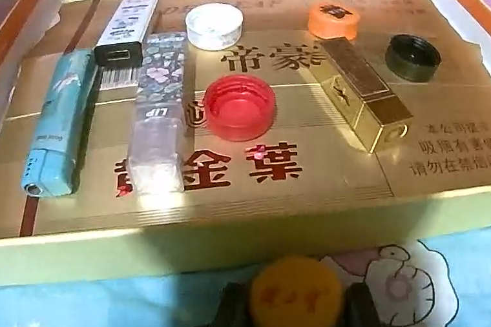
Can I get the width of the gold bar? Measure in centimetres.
2.4 cm
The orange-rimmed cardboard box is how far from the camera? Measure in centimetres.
11.5 cm
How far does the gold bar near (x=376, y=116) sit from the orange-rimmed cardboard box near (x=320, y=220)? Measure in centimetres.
6.3 cm
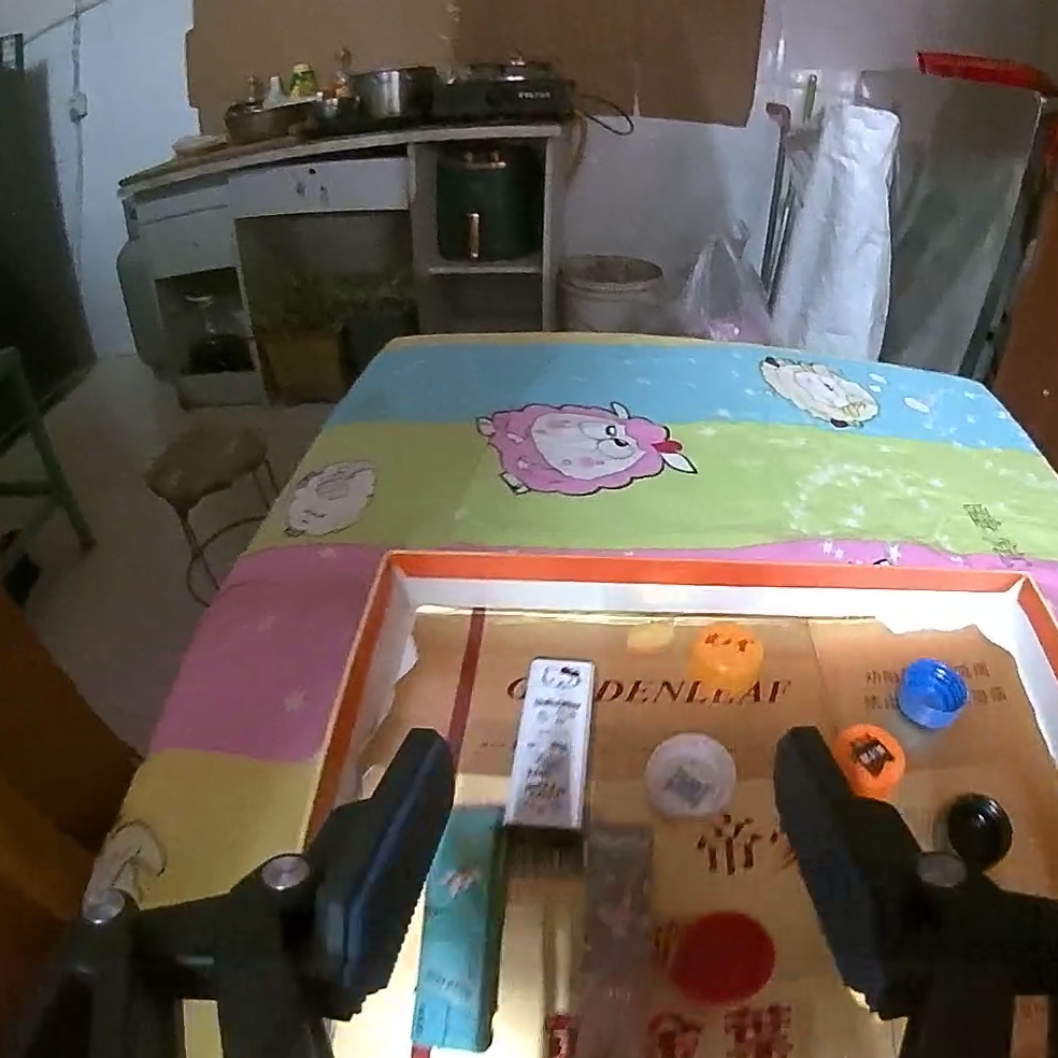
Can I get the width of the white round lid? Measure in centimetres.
3.1 cm
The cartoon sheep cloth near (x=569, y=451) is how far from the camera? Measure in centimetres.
39.1 cm
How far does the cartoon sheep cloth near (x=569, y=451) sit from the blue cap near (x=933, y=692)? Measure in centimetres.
24.6 cm
